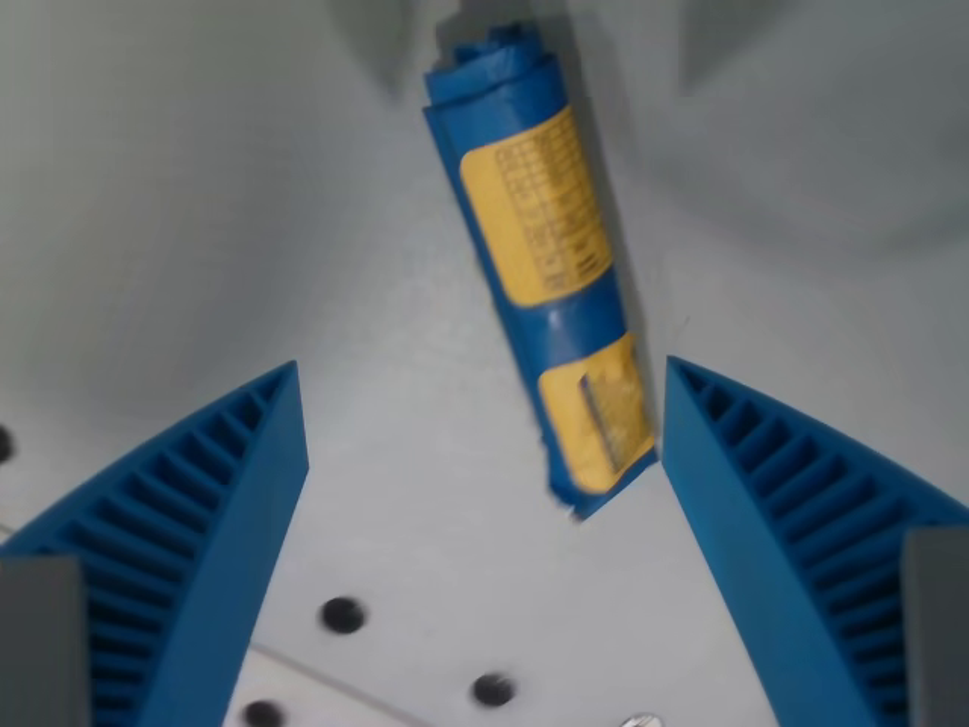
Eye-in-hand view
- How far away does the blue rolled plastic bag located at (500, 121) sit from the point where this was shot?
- About 25cm.
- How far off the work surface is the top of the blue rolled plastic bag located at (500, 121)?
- About 3cm.
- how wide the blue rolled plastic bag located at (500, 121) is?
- About 4cm.
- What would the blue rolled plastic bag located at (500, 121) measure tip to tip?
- About 15cm.
